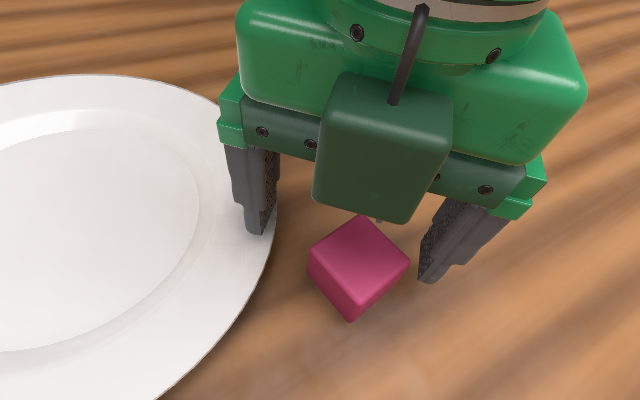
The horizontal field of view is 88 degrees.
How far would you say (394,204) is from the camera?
0.309 feet

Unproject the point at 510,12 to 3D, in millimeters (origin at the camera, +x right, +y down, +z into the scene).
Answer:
(40, -39, 69)

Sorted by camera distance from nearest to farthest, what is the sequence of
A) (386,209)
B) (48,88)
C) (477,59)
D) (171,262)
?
(477,59)
(386,209)
(171,262)
(48,88)

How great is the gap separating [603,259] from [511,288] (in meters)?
0.082

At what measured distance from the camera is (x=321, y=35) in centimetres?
8.5

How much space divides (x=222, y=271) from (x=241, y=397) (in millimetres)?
64

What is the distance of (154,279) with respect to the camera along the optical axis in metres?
0.190

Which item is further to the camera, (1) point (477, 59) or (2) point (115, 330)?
(2) point (115, 330)

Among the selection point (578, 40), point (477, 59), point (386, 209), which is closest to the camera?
point (477, 59)

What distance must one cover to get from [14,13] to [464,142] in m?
0.484

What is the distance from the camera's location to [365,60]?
0.086 meters

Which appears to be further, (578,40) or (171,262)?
(578,40)

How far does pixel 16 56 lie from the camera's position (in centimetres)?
30.9

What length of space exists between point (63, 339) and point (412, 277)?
195mm

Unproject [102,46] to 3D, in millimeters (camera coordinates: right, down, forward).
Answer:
(-219, -155, 332)

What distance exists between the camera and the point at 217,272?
187mm

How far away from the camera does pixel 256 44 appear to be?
0.090 meters

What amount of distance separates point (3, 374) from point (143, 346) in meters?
0.058

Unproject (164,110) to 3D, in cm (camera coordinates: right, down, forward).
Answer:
(-12.2, -7.0, 25.9)

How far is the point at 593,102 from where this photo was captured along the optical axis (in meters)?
0.359

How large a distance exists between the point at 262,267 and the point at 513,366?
0.502ft

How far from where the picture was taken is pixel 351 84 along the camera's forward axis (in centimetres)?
8.4
